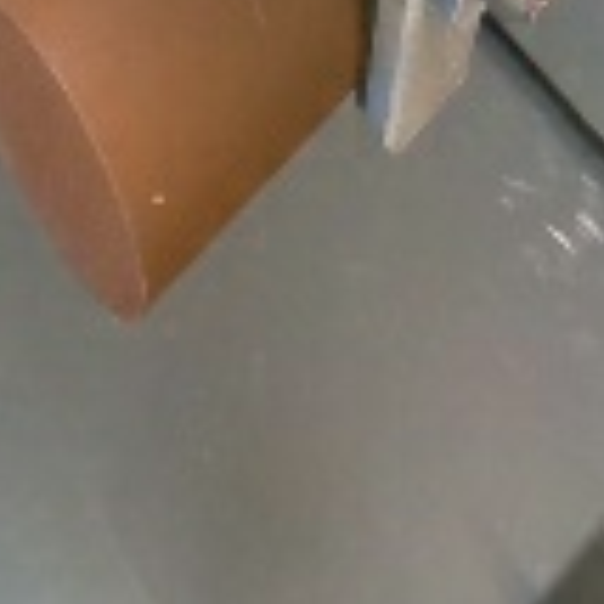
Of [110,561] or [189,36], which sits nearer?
[189,36]

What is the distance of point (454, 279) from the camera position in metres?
0.378

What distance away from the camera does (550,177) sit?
0.403m

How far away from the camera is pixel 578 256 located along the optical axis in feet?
1.272

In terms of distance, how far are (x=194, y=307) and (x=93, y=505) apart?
0.072m

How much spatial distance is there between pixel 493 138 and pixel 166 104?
12.51 inches

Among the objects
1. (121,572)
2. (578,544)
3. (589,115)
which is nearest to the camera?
(121,572)

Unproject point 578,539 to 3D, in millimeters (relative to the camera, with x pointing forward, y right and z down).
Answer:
(341, 101, 64)

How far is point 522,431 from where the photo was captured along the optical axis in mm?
355

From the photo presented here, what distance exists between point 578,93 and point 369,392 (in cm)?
14.9

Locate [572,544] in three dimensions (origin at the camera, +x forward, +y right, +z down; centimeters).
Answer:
(34.1, 9.9, 6.6)

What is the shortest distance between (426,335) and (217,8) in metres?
0.262

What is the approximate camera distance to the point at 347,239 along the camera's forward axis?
380mm

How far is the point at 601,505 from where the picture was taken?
34.7 centimetres

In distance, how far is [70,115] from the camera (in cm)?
10.7

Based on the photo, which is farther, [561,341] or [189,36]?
[561,341]

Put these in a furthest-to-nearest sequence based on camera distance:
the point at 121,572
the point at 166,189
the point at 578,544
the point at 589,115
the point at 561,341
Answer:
the point at 589,115 > the point at 561,341 > the point at 578,544 > the point at 121,572 > the point at 166,189

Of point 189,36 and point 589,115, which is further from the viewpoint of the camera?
point 589,115

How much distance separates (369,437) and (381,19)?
0.775 ft

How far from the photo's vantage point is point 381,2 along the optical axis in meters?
0.121

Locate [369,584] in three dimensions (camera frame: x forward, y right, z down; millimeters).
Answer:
(328, 24, 74)

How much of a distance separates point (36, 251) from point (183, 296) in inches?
2.49

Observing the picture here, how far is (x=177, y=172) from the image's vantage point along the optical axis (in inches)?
4.44
